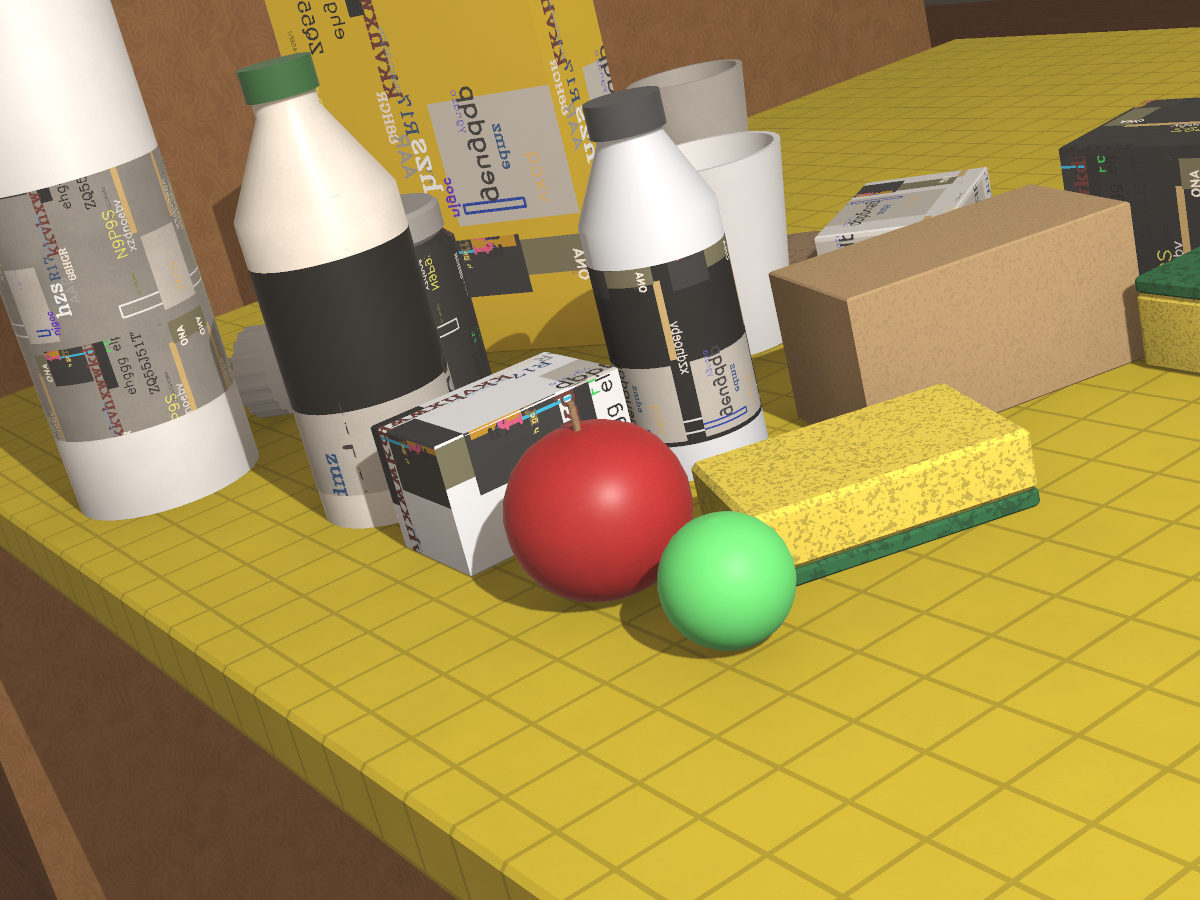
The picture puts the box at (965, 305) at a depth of 25 inches.
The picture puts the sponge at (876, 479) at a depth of 22 inches.
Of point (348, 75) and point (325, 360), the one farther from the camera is point (348, 75).
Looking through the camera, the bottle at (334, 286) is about 26 inches away.
